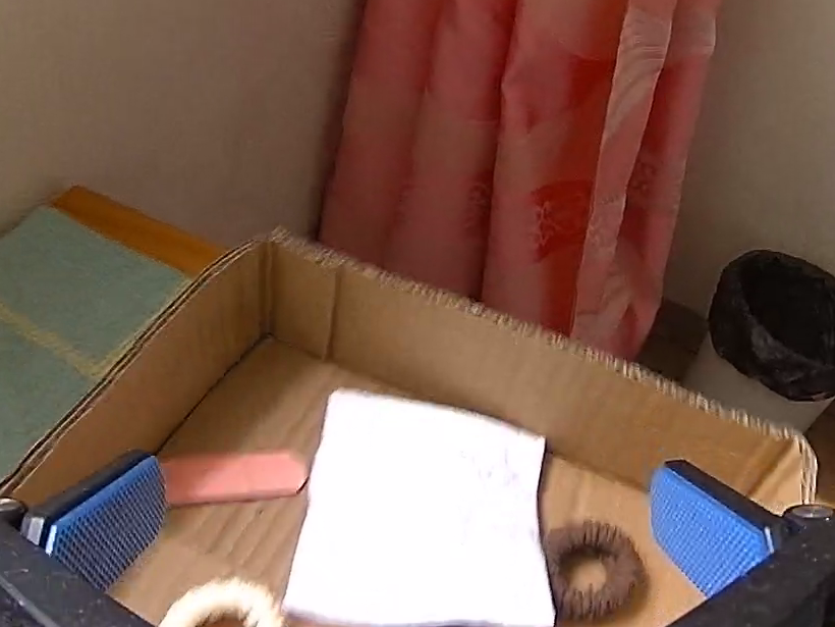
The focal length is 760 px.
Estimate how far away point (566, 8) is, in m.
0.633
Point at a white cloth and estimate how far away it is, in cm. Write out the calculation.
Pixel: (422, 519)
Edge pixels: (310, 502), (540, 540)
Size in pixels = sqrt((540 - 310)^2 + (540 - 502)^2) = 233 px
Actual size: about 9.0 cm
Depth = focal length * actual size / size in pixels = 760 * 9.0 / 233 = 29.4 cm
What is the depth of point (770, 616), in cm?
6.5
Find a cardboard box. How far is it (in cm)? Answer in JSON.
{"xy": [240, 367], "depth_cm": 33.9}
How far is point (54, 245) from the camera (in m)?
0.394
